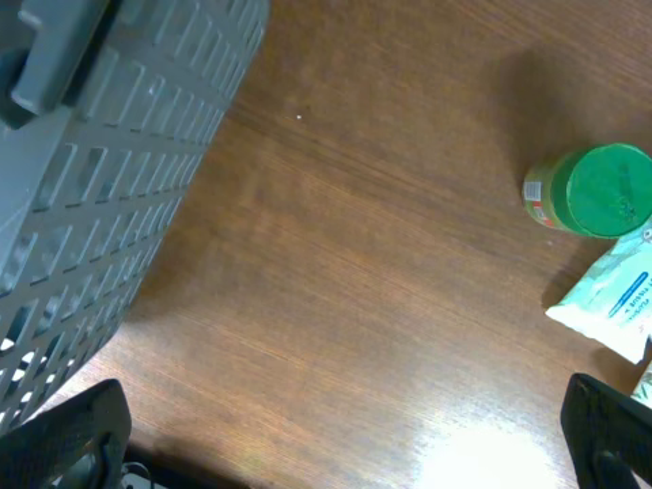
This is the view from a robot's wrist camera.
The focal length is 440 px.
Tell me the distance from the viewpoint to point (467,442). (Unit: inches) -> Looks like 16 inches.
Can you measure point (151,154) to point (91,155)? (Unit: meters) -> Somewhere around 0.06 meters.
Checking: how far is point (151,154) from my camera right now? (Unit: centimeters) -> Approximately 24 centimeters.
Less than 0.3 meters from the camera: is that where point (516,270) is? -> No.
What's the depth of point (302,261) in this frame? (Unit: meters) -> Its depth is about 0.40 meters.
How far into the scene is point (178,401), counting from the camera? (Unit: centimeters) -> Depth: 42 centimeters.
